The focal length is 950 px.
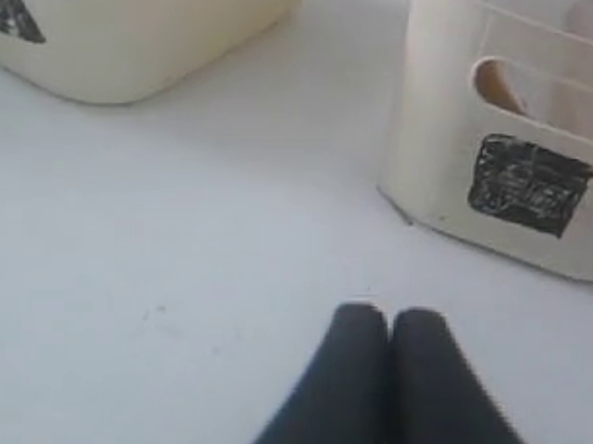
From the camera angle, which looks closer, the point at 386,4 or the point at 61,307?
the point at 61,307

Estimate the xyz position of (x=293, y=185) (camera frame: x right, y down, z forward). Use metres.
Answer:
(-0.002, -0.020, 0.532)

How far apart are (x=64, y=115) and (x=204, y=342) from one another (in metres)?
0.19

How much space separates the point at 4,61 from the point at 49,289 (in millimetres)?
188

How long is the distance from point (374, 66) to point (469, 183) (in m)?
0.20

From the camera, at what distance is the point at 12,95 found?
21.95 inches

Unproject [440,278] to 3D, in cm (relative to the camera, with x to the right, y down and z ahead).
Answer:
(7.4, 2.9, 48.9)

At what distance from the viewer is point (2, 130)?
20.93 inches

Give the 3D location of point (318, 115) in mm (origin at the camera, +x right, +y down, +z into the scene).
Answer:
(14, -66, 594)

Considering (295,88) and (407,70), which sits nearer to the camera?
(407,70)

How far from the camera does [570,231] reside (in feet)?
1.57

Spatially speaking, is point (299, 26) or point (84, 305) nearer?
point (84, 305)

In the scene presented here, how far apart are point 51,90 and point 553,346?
31.6cm

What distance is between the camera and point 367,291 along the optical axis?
47.2 cm

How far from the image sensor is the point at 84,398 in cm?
39.7

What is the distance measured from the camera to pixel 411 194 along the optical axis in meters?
0.52

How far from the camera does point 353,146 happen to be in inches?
22.54

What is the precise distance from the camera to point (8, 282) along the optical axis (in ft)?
1.45

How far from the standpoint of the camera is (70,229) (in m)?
0.48

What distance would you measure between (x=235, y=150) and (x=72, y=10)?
11.6 centimetres

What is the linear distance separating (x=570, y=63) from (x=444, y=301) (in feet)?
0.44
